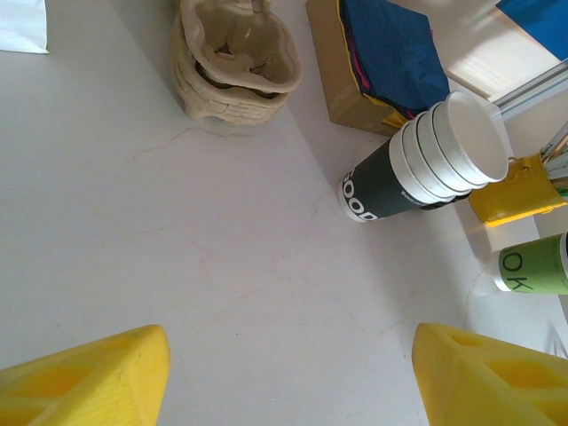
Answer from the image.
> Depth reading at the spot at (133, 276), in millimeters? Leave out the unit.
265
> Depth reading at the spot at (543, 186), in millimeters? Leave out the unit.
489
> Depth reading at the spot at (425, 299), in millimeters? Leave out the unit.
436
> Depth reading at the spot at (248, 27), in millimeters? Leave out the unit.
329
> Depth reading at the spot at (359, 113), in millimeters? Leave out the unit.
435
